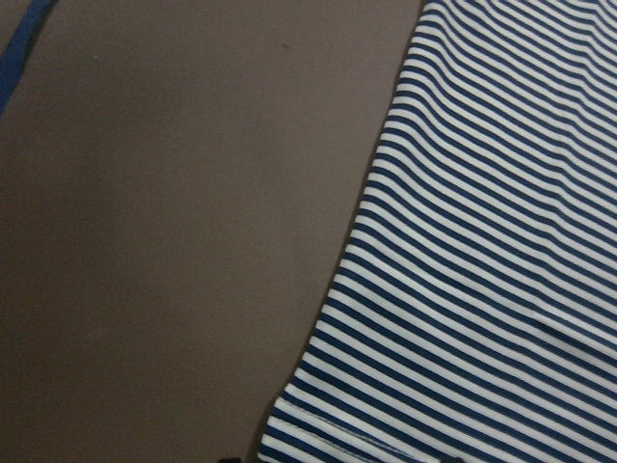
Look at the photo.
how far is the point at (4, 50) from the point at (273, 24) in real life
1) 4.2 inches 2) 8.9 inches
1
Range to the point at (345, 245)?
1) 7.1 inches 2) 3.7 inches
1
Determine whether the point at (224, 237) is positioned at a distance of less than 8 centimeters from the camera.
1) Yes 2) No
2
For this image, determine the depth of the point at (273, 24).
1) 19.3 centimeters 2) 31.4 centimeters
1
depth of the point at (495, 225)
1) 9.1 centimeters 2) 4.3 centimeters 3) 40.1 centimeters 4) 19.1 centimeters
4
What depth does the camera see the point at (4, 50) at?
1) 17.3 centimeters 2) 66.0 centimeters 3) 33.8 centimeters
1
